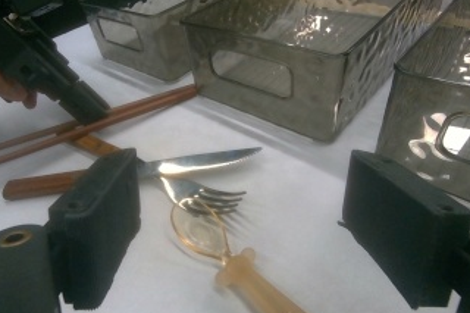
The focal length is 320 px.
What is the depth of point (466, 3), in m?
0.271
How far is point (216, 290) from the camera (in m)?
0.178
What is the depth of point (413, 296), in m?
0.070
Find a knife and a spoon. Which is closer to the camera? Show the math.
Knife: at (34, 187), depth ≈ 24.7 cm
Spoon: at (199, 229), depth ≈ 20.9 cm
Depths: 20.9 < 24.7
Closer: spoon
